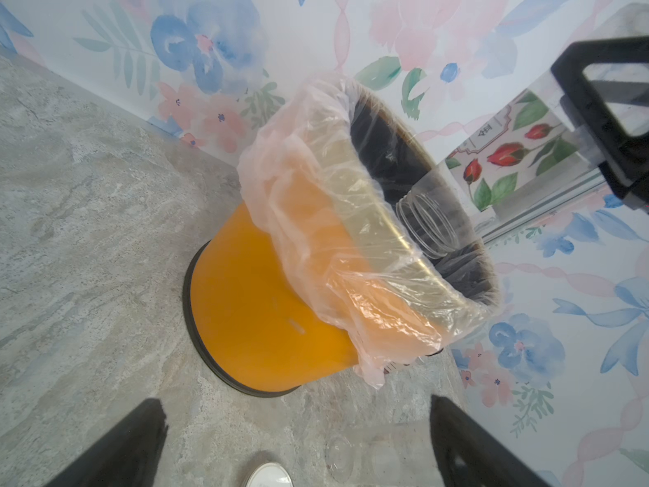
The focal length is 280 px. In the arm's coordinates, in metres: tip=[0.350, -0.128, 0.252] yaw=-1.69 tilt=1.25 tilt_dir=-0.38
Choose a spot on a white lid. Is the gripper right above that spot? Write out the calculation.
White lid: at (271, 472)
Going straight down, the gripper lands at: (130, 461)
Gap right in the image ~ 0.141 m
Gap up in the image ~ -0.003 m
Image right, in the arm's axes = (cos(yaw), sin(yaw)) = (cos(-1.69), sin(-1.69)) = (-0.119, -0.993)
Image up, in the arm's axes = (-sin(yaw), cos(yaw)) = (0.993, -0.119)
Move = gap right * image right + gap up * image up = 0.141 * (-0.119, -0.993) + (-0.003) * (0.993, -0.119) = (-0.020, -0.140) m
Target = tip + move = (0.350, -0.128) + (-0.020, -0.140) = (0.330, -0.268) m
Length of the move = sqrt((-0.020)**2 + (-0.140)**2) = 0.141 m
Lined up (within 0.02 m)? 0.141 >= 0.02, so no
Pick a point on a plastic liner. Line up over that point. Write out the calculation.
Plastic liner: at (332, 163)
Going straight down, the gripper lands at: (130, 461)
Gap right in the image ~ 0.010 m
Gap up in the image ~ 0.120 m
Image right, in the arm's axes = (cos(yaw), sin(yaw)) = (cos(-1.69), sin(-1.69)) = (-0.119, -0.993)
Image up, in the arm's axes = (-sin(yaw), cos(yaw)) = (0.993, -0.119)
Move = gap right * image right + gap up * image up = 0.010 * (-0.119, -0.993) + 0.120 * (0.993, -0.119) = (0.118, -0.024) m
Target = tip + move = (0.350, -0.128) + (0.118, -0.024) = (0.468, -0.152) m
Length of the move = sqrt(0.118**2 + (-0.024)**2) = 0.120 m
Already lined up (within 0.02 m)? 0.120 >= 0.02, so no
